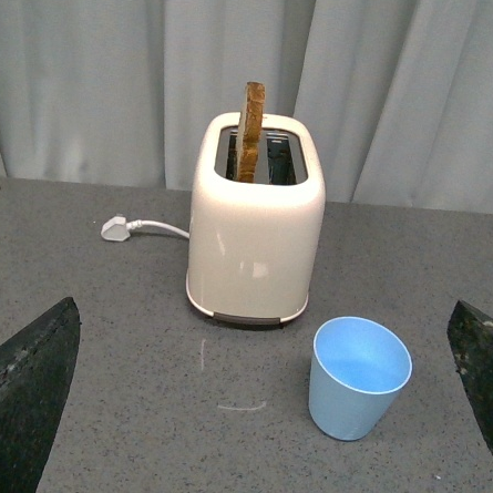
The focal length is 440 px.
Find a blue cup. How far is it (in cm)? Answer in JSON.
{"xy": [361, 365], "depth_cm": 40.0}
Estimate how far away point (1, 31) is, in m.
0.61
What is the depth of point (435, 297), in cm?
53.8
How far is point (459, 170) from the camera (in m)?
0.68
